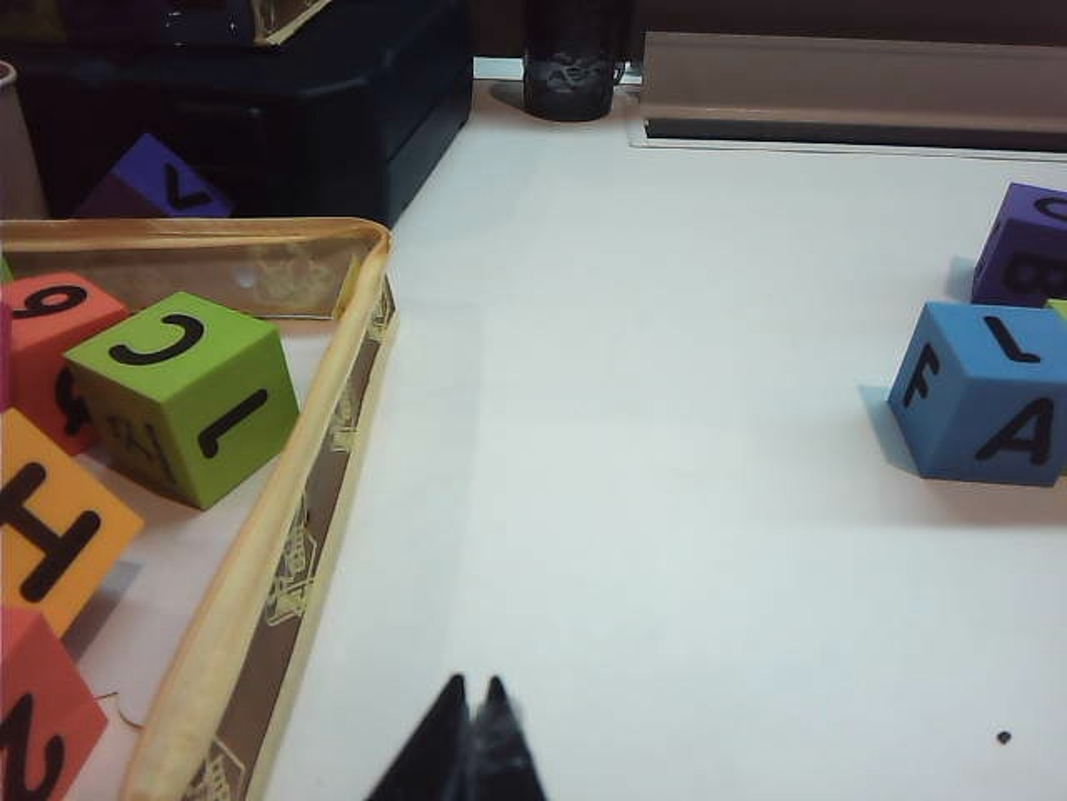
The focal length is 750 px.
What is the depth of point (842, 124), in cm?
62.6
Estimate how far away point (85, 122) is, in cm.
39.1
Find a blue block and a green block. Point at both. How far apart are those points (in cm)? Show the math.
Blue block: at (979, 387), depth ≈ 26.8 cm
Green block: at (187, 387), depth ≈ 24.8 cm
Difference across the image ≈ 27.0 cm
Depth difference = 26.8 - 24.8 = 2.0 cm
Total distance = sqrt(difference across the image^2 + depth difference^2) = sqrt(27.0^2 + 2.0^2) = 27.1 cm
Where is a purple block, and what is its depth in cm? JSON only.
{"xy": [1021, 271], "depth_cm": 37.7}
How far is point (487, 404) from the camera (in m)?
0.33
